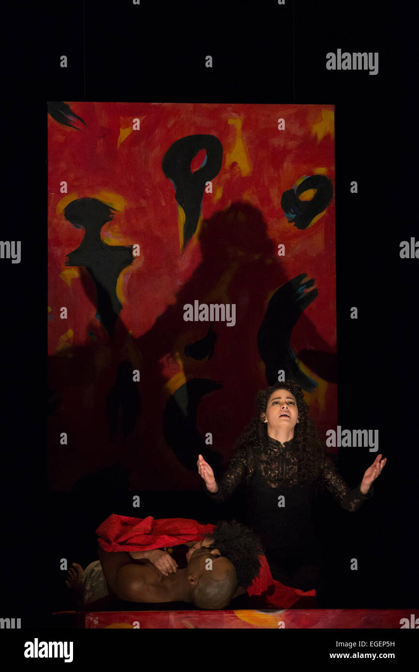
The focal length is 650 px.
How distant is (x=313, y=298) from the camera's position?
4.37 m

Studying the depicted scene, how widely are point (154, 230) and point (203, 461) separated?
1.65 m

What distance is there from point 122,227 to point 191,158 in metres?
0.66

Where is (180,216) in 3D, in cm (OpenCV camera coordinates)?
(-20, -81, 438)

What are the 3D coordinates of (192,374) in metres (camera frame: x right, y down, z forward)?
(-0.12, 0.26, 4.34)

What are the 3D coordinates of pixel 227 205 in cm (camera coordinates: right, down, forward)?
(12, -89, 438)

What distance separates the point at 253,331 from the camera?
14.3 ft

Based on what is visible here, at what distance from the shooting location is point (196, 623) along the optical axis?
3.43 meters

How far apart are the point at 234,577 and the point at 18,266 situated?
240 centimetres

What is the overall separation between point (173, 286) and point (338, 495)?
1714 mm

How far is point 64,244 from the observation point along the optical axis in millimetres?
4324

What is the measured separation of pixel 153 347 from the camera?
4332mm

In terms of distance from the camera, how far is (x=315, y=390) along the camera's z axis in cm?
434

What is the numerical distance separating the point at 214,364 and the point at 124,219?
1.16 m

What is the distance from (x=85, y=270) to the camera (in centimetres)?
433

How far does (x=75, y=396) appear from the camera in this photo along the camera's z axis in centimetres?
430

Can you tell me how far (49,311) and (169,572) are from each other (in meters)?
1.86
